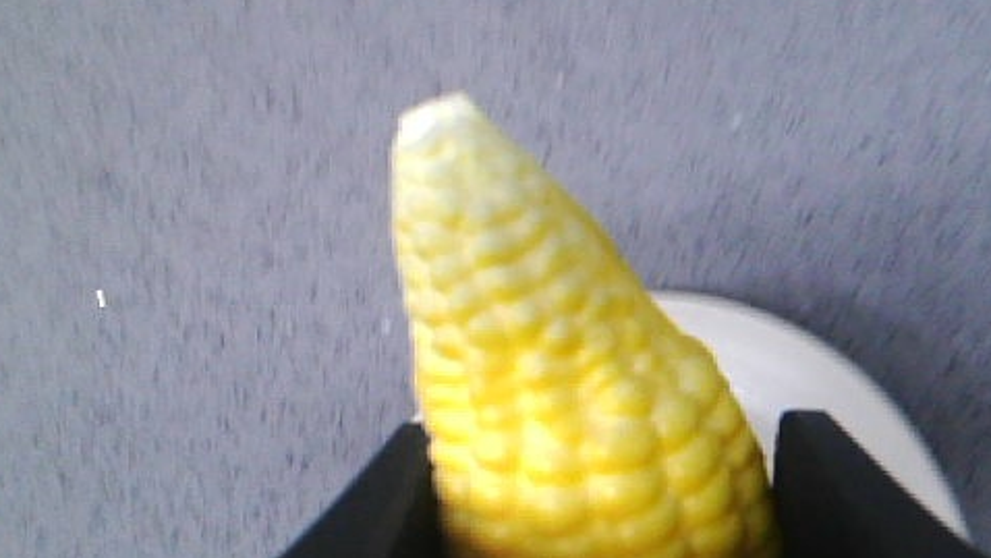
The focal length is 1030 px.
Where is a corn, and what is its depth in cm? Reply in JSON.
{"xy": [600, 463], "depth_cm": 9.9}
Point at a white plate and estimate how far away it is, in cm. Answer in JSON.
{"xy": [780, 366], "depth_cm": 33.6}
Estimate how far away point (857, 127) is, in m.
0.379
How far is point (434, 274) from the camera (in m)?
0.101
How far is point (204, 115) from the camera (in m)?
0.439
